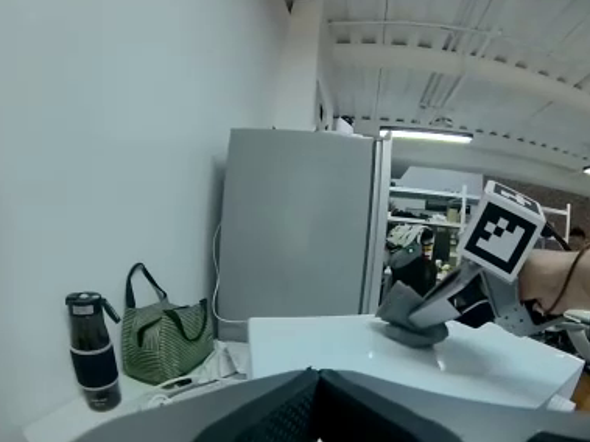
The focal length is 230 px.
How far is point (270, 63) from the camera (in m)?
1.356
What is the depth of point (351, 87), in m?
2.895
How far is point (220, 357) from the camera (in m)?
0.722
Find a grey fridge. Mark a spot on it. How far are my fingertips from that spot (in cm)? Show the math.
Where the fingertips would meet: pixel (330, 358), depth ~ 11.0 cm
Grey fridge: pixel (304, 195), depth ~ 87.1 cm
Ahead = object depth - fingertip depth = 87.1 - 11.0 = 76.1 cm
Right of the fingertips ~ -4.7 cm
Down from the fingertips ~ -26.2 cm
Total distance = sqrt(ahead**2 + right**2 + down**2) = sqrt(76.1**2 + (-4.7)**2 + (-26.2)**2) = 80.6 cm
